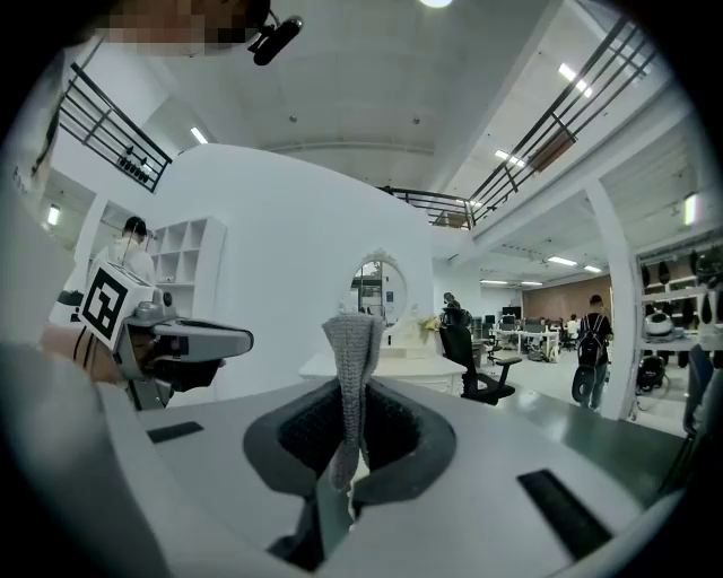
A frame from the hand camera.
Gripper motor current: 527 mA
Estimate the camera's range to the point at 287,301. 1.33 m
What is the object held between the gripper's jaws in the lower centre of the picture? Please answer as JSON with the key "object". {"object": "grey cloth"}
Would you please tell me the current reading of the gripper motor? It is 527 mA.
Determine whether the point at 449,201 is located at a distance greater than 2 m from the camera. yep
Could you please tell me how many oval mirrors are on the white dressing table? One oval mirror.
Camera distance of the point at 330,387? 0.09 m
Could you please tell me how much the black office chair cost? I'm sorry, but the chair's price can't be told from the photo.
